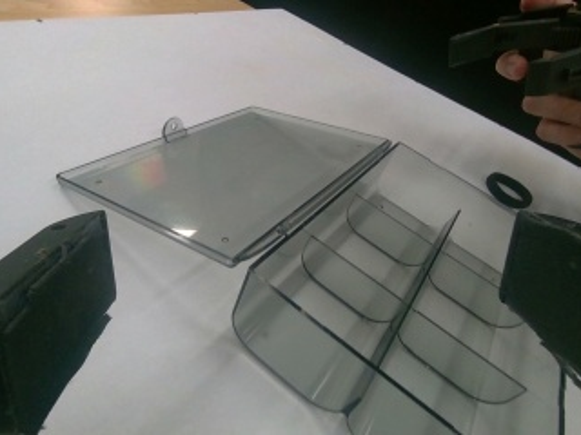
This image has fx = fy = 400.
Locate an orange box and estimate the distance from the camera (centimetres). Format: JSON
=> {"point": null, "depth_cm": null}
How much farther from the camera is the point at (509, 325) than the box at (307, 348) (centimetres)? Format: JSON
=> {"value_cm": 9.2}
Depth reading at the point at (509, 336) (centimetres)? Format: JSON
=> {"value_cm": 23.6}
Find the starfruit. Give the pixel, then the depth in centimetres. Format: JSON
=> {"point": null, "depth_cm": null}
